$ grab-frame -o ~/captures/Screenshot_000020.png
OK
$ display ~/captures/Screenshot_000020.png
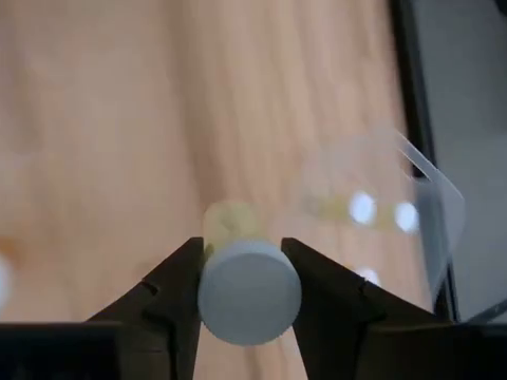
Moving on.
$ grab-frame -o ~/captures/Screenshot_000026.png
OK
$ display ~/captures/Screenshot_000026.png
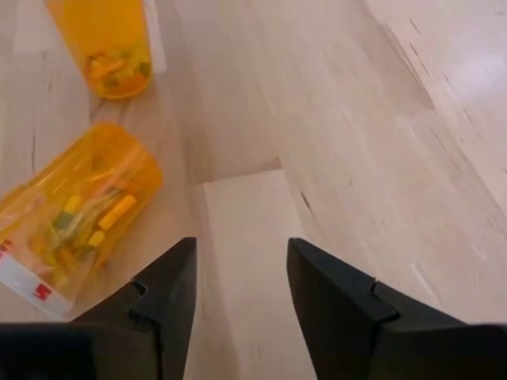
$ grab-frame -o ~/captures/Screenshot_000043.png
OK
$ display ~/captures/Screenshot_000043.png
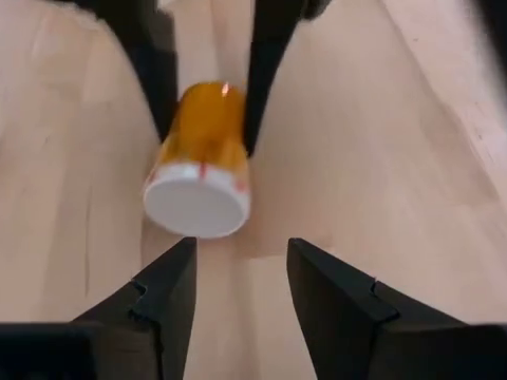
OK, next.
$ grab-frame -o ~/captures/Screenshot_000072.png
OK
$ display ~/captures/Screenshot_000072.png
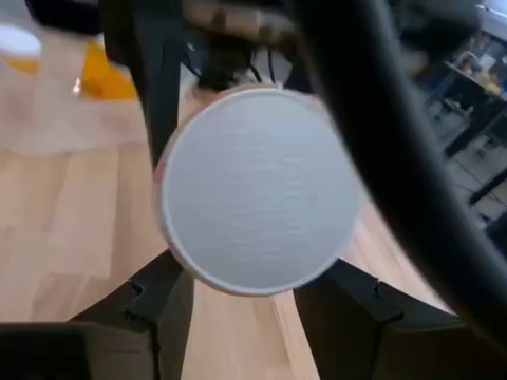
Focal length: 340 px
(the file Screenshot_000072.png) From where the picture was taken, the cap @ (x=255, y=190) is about 68mm away.
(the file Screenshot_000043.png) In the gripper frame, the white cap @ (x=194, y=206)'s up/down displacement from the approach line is 4mm up.
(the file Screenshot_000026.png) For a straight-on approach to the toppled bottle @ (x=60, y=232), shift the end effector 62mm to the left and 3mm up.
